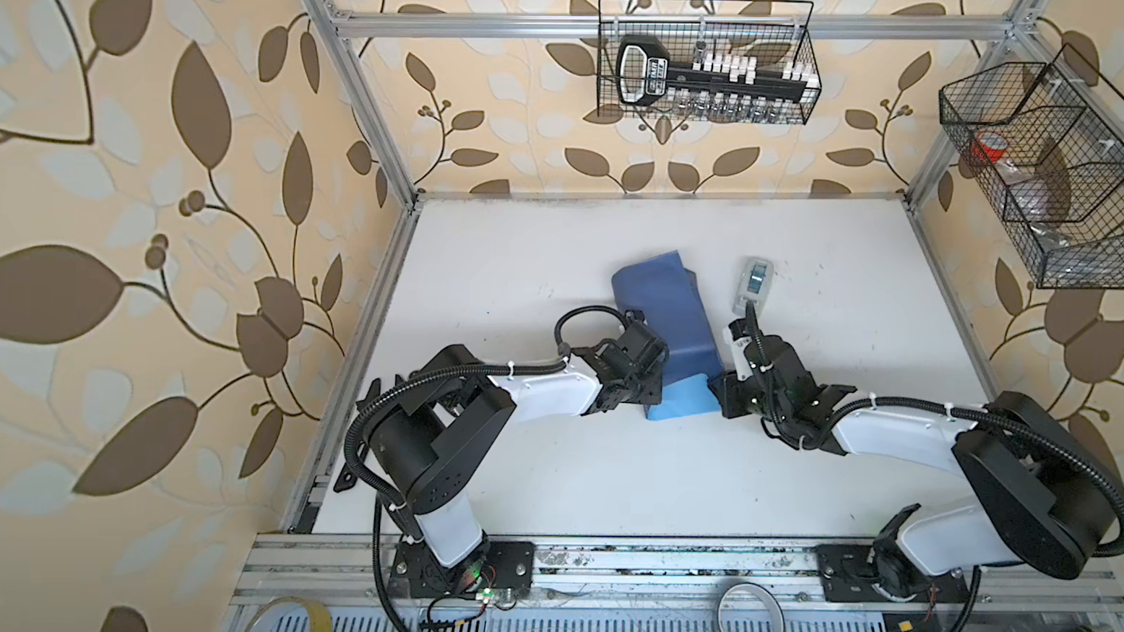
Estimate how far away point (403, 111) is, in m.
1.093
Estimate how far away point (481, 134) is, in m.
1.130
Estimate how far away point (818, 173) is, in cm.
120.1
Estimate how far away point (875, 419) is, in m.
0.586
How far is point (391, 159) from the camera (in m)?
1.166
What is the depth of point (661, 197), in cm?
126.0
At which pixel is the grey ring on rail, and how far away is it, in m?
(750, 620), 0.722 m
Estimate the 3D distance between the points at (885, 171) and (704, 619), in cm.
96.1
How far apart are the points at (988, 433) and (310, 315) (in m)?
0.984
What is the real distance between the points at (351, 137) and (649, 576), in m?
0.959
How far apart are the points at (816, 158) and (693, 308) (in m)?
0.488
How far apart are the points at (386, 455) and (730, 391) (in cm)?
49.6
